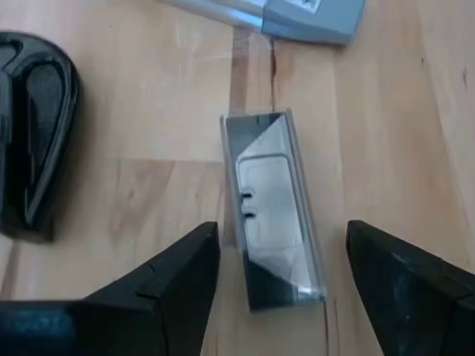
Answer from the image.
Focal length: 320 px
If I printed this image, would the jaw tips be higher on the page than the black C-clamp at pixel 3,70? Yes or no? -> No
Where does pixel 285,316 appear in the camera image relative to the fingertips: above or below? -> Below
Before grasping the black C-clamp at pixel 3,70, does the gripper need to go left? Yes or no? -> Yes
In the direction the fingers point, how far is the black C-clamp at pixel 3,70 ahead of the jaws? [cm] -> 1.7
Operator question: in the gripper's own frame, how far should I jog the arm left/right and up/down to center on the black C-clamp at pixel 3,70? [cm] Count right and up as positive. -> (-9.4, 5.3)
